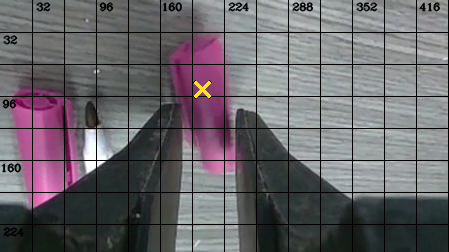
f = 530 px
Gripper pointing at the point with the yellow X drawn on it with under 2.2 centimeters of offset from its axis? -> yes
